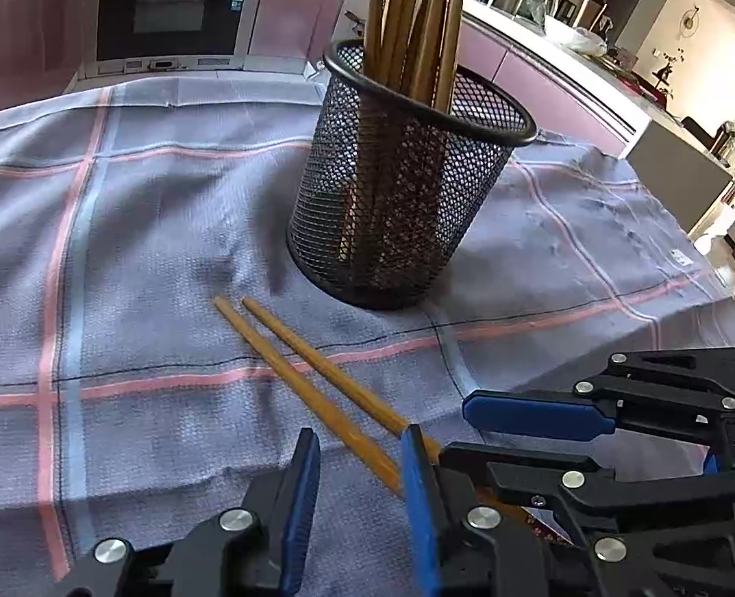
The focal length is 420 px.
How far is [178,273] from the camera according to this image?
0.168 metres

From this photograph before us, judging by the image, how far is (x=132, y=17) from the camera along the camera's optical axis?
5.090 ft

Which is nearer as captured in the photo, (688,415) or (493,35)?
(688,415)

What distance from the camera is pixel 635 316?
26.1 centimetres

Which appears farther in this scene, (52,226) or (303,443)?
(52,226)

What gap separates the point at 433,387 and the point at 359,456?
48mm

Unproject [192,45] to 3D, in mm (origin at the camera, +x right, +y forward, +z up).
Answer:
(-930, 1836, 1390)

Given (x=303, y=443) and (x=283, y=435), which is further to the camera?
(x=283, y=435)

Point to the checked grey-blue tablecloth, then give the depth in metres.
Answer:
(14, 272), 0.137 metres

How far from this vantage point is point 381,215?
0.523ft

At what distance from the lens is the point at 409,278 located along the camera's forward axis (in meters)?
0.187

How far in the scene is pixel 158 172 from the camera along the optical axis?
201 millimetres

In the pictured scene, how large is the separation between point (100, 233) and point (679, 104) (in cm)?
531.8

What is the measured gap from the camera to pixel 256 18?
72.80 inches

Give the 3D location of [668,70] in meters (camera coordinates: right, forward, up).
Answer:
(3.314, 3.257, 2.608)

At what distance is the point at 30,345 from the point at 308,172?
0.447 feet

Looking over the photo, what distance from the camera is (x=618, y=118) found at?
64.6 centimetres

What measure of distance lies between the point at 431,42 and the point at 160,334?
170 millimetres
